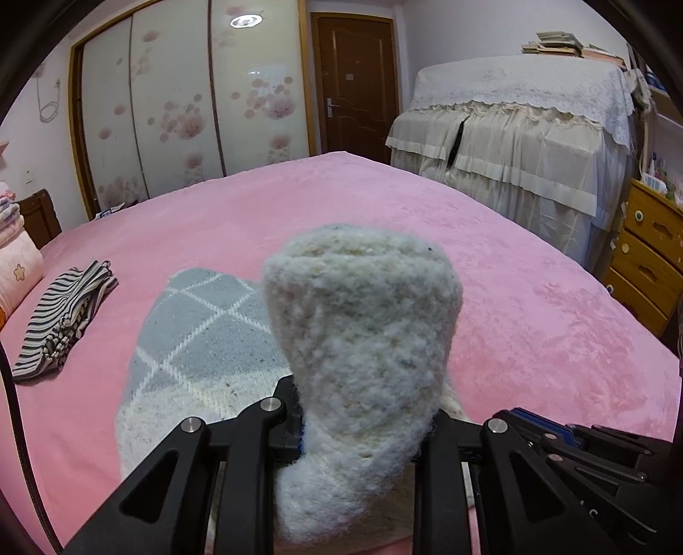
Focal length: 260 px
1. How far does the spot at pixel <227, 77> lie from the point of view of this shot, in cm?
I'd estimate 134.4 cm.
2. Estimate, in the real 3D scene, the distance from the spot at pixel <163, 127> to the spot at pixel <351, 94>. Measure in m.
Roughly 1.821 m in a straight line.
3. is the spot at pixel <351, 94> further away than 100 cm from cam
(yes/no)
Yes
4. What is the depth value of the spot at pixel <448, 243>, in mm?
It's about 374 mm away.
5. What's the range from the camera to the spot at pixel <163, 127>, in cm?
I'd say 139.2 cm.
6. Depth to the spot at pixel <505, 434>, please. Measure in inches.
I'd estimate 2.4 in.
